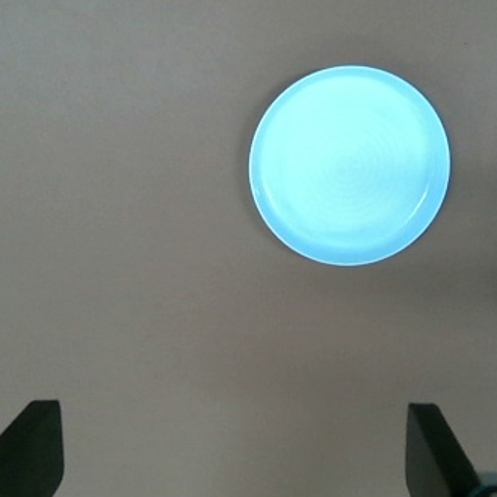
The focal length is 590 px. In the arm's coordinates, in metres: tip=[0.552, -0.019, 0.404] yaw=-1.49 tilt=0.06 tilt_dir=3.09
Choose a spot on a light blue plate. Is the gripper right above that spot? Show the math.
Light blue plate: pixel (349, 165)
Spot straight below the gripper: (263, 218)
Gap right in the picture ~ 0.083 m
Gap up in the picture ~ 0.047 m
Picture right, in the arm's axes = (cos(yaw), sin(yaw)) = (cos(-1.49), sin(-1.49)) = (0.081, -0.997)
Picture up, in the arm's axes = (-sin(yaw), cos(yaw)) = (0.997, 0.081)
Move = gap right * picture right + gap up * picture up = 0.083 * (0.081, -0.997) + 0.047 * (0.997, 0.081) = (0.054, -0.079) m
New position = tip + move = (0.552, -0.019) + (0.054, -0.079) = (0.606, -0.098) m
Length of the move = sqrt(0.054**2 + (-0.079)**2) = 0.096 m
Lined up (within 0.02 m)? 0.096 >= 0.02, so no
